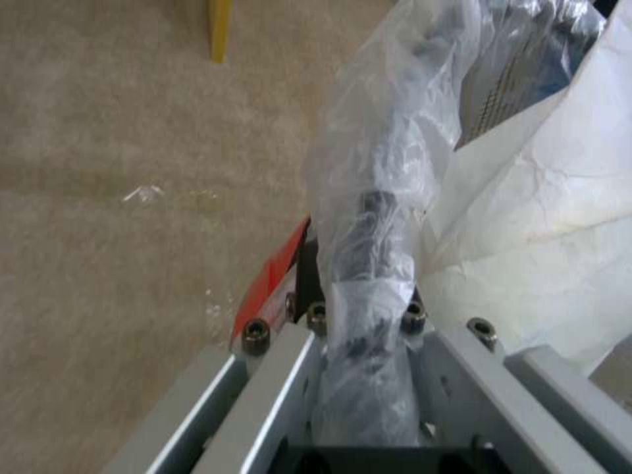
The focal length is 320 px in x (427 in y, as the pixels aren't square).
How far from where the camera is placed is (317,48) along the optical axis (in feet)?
2.865

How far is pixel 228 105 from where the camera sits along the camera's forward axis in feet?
2.174

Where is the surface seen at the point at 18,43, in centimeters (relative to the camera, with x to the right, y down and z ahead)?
(-48.8, -23.8, 52.6)

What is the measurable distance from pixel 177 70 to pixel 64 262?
1.155 ft

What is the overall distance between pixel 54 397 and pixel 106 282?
118 millimetres

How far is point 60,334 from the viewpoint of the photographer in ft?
1.315

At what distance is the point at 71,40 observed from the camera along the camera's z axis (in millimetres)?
570

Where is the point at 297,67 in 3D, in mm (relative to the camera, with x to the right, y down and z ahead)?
(-45, -318, 803)

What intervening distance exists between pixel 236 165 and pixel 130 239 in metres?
0.210

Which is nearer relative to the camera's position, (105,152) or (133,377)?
(133,377)

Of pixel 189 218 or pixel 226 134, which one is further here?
pixel 226 134

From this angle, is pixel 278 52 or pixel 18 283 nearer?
pixel 18 283

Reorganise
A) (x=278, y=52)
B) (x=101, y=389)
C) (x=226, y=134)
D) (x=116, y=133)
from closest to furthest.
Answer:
(x=101, y=389)
(x=116, y=133)
(x=226, y=134)
(x=278, y=52)

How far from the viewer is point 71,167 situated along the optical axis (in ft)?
1.592

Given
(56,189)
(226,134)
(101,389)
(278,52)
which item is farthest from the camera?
(278,52)

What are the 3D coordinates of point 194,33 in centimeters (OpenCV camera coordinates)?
(-26.5, -33.5, 70.3)

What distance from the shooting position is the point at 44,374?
0.380 m

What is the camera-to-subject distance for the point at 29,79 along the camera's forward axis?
51.1 centimetres

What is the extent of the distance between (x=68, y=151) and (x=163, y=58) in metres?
0.237

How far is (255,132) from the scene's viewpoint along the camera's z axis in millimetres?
663

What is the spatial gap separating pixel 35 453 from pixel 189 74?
52.5 cm

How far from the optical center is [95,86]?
553mm

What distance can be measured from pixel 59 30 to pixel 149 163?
10.06 inches
